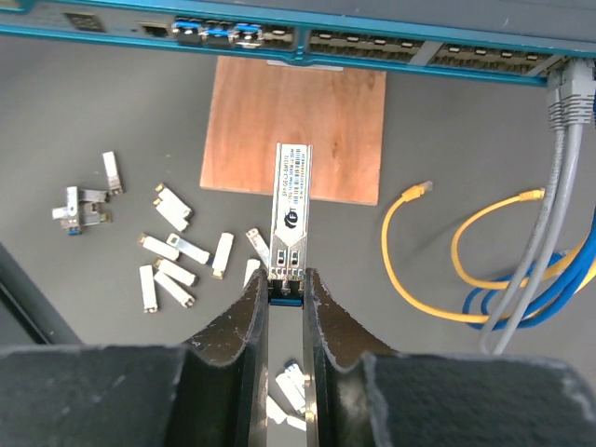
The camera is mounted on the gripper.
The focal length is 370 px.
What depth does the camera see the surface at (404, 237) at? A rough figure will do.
Looks like 46 cm.

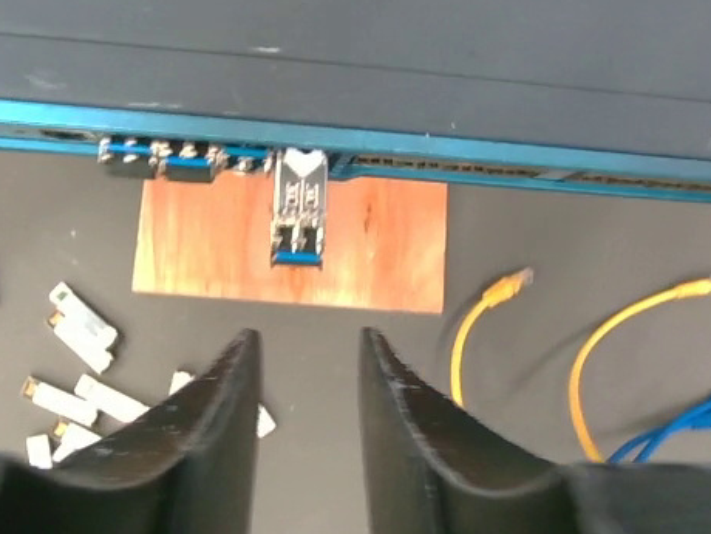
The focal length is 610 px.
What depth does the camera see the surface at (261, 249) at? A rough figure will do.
Looks like 43 cm.

